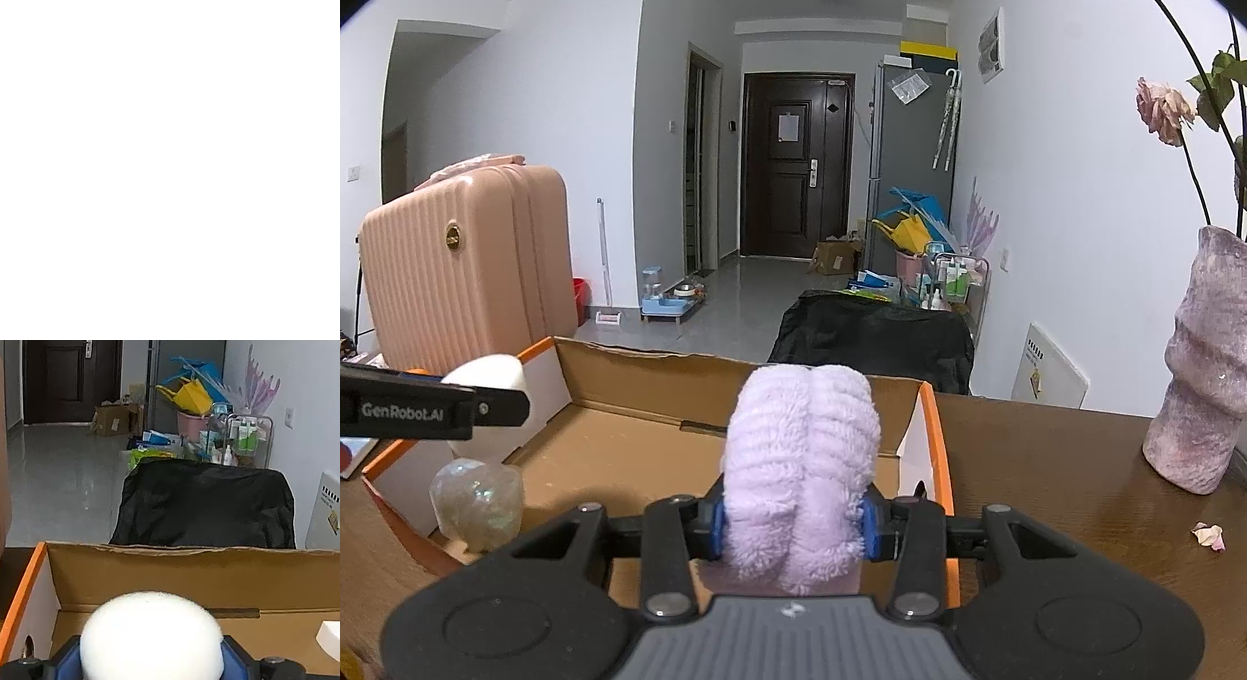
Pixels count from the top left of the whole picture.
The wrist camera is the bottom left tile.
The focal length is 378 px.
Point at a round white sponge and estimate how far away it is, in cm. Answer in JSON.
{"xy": [150, 658], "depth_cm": 12.1}
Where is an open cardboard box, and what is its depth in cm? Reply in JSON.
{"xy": [205, 578], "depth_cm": 31.7}
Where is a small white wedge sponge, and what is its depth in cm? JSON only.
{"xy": [339, 638], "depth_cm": 28.3}
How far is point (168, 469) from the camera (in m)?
1.08
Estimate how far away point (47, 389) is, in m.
4.14
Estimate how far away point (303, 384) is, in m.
1.45
